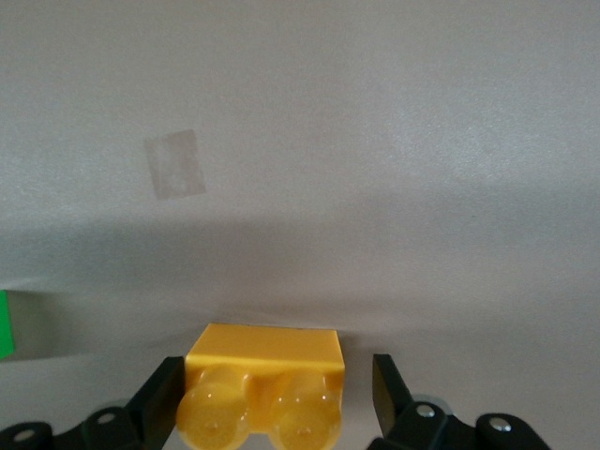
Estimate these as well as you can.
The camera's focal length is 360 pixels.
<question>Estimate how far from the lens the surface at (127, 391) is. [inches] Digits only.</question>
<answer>6.9</answer>
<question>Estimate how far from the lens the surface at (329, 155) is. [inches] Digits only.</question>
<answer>6.7</answer>
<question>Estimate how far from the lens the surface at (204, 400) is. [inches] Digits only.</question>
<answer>4.9</answer>
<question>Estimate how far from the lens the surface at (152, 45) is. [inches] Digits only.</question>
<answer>6.4</answer>
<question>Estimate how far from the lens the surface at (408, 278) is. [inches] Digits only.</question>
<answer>6.9</answer>
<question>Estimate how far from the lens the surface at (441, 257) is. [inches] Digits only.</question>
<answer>6.9</answer>
